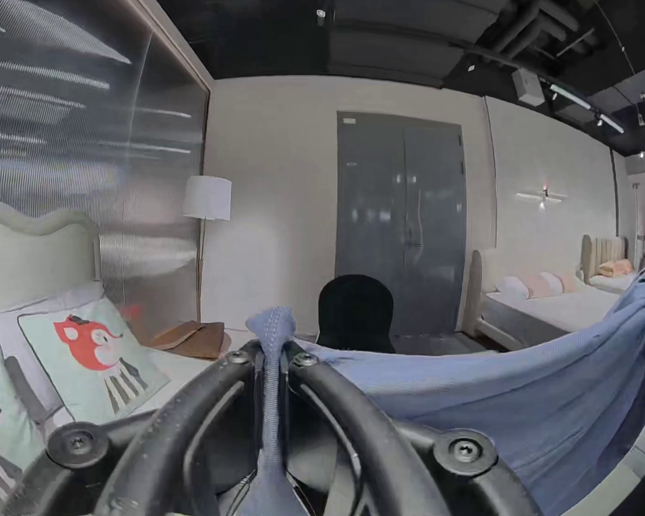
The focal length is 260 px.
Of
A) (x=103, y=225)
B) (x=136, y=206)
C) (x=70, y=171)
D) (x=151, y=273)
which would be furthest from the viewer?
(x=151, y=273)

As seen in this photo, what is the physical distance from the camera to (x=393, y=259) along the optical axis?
8.510 ft

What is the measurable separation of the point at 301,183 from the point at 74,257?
2005mm

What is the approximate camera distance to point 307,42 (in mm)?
2254

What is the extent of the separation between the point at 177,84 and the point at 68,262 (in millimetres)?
1741

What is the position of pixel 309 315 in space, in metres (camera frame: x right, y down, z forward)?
(-0.122, 0.563, 2.556)

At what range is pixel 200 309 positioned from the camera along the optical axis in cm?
244.2

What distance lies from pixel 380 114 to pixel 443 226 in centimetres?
133.6

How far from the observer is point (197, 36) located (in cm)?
215.2

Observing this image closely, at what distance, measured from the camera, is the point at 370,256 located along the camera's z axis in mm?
2568

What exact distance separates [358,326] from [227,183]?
1328 mm

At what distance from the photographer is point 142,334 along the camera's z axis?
1.46m

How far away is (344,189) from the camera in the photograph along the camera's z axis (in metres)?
2.48

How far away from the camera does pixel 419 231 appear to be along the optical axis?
258.6 cm

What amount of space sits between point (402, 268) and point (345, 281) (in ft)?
3.57

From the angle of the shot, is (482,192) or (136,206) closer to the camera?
(136,206)

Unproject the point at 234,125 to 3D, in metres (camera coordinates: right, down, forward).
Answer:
(-0.862, -1.350, 2.324)

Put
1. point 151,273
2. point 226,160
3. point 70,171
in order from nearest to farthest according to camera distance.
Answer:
point 70,171
point 151,273
point 226,160

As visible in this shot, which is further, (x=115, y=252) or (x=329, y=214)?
(x=329, y=214)

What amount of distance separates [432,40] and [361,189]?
62.61 inches

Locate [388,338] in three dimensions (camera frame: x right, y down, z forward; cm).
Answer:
(41.5, 49.8, 157.5)

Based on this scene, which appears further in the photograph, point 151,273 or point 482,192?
point 482,192

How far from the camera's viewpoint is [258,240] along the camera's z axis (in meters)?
2.43
